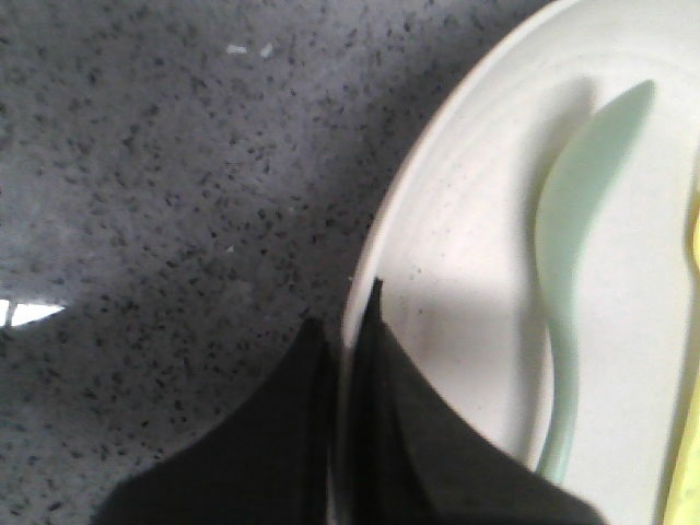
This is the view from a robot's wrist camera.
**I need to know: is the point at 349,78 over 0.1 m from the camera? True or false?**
true

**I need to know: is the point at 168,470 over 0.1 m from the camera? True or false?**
false

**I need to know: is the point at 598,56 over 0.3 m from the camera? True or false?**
false

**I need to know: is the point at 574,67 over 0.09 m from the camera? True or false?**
true

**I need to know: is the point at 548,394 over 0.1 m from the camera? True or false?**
true

